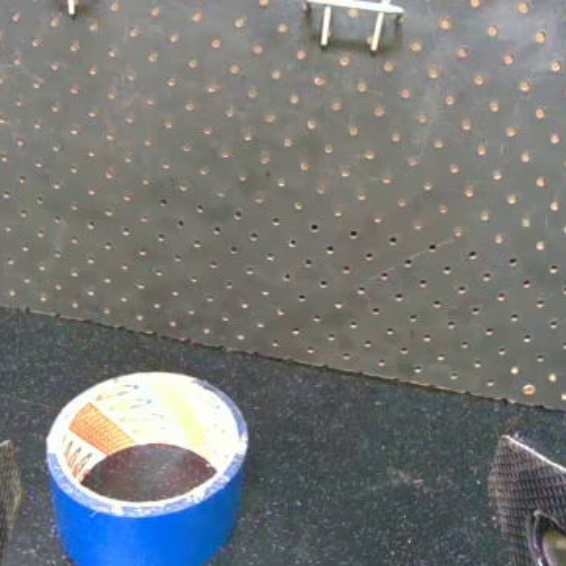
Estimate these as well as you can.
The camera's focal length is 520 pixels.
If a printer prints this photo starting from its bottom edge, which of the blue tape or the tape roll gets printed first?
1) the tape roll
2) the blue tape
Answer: 2)
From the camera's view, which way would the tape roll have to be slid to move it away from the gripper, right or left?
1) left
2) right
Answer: 1)
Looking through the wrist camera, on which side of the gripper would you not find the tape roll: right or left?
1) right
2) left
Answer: 1)
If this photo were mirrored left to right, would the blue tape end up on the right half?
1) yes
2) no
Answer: 1)
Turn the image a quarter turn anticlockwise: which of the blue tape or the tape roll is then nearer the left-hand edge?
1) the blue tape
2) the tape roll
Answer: 2)
